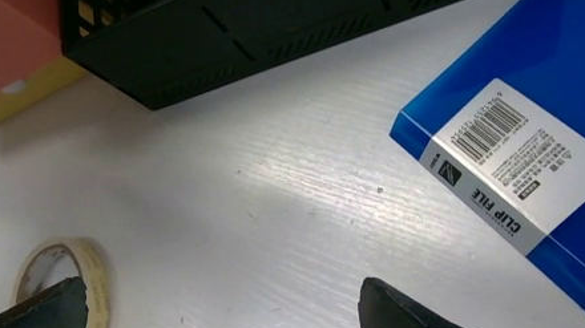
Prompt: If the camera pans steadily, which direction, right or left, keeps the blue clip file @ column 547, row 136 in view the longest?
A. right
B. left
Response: A

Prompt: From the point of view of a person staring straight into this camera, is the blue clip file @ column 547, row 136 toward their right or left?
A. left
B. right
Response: A

